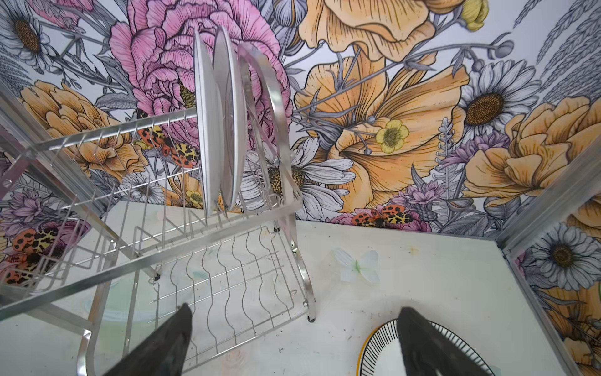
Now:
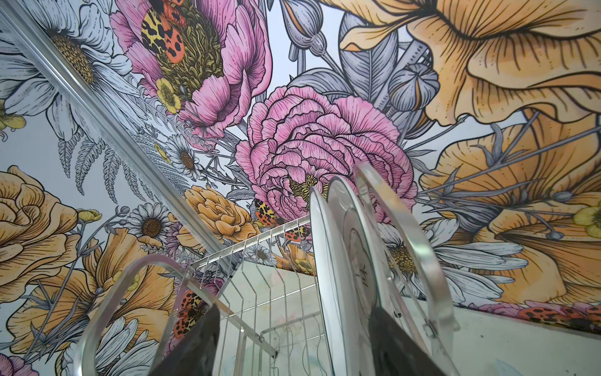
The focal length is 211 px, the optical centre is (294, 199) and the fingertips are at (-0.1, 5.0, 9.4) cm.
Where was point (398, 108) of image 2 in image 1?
[279, 21]
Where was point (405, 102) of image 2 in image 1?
[284, 17]
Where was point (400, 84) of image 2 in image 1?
out of view
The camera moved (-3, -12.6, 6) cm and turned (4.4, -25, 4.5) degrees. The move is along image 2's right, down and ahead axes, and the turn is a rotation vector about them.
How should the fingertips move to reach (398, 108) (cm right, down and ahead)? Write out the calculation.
Same point in image 1: (279, 21)
Lens distortion: small, but non-square pixels can throw off triangulation
Depth: about 26.6 cm
Right of the camera: about 13.2 cm
Down from the camera: about -10.8 cm
Offset = (right, down, depth) - fingertips = (13.2, -10.8, 26.6) - (-0.1, 5.0, 9.4) = (13.3, -15.8, 17.2) cm
Between the fingers? no
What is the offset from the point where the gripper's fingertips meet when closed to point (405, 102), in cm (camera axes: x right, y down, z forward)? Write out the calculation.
Same point in image 1: (284, 17)
Lens distortion: small, but non-square pixels can throw off triangulation
Depth: about 25.9 cm
Right of the camera: about 13.7 cm
Down from the camera: about -11.1 cm
Offset = (right, down, depth) - fingertips = (13.7, -11.1, 25.9) - (-0.1, 5.0, 9.4) = (13.8, -16.1, 16.5) cm
Between the fingers? no
